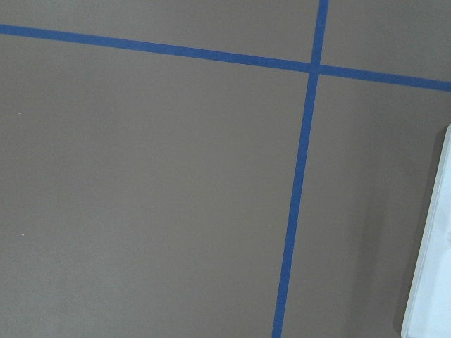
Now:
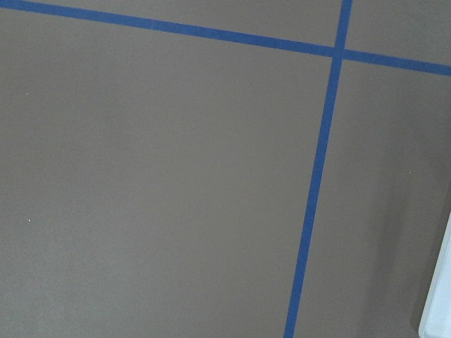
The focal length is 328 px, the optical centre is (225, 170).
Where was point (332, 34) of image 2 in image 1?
[308, 50]
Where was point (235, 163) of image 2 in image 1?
[219, 175]
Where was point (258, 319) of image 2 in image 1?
[246, 325]
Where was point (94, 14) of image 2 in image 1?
[81, 37]
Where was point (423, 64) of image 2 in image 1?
[395, 77]
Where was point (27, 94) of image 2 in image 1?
[19, 113]
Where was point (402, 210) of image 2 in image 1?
[380, 216]
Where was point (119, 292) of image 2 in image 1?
[111, 303]
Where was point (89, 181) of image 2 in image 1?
[79, 196]
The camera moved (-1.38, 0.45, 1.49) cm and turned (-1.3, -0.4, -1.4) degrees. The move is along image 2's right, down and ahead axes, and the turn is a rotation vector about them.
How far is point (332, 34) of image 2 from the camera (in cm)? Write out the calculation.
Same point in image 1: (308, 50)
Lens distortion: small
Corrected for the turn = (308, 50) rotated by (1.3, 0.4, 1.4) degrees = (314, 43)
Shift in x = 314 - 332 = -18 px
Pixels from centre = 314 - 225 = 89 px
Depth = (focal length · move right - pixels from centre · move ahead) / shift = (328 · (-1.38) - 89 · 1.49) / (-18) = (-452.64 - 132.61) / (-18) = -585.25 / (-18) = 32.5 cm
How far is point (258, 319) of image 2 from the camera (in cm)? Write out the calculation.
Same point in image 1: (246, 325)
Lens distortion: small
Corrected for the turn = (246, 325) rotated by (1.3, 0.4, 1.4) degrees = (244, 317)
Shift in x = 244 - 258 = -14 px
Pixels from centre = 244 - 225 = 19 px
Depth = (focal length · move right - pixels from centre · move ahead) / shift = (328 · (-1.38) - 19 · 1.49) / (-14) = (-452.64 - 28.31) / (-14) = -480.95 / (-14) = 34.4 cm
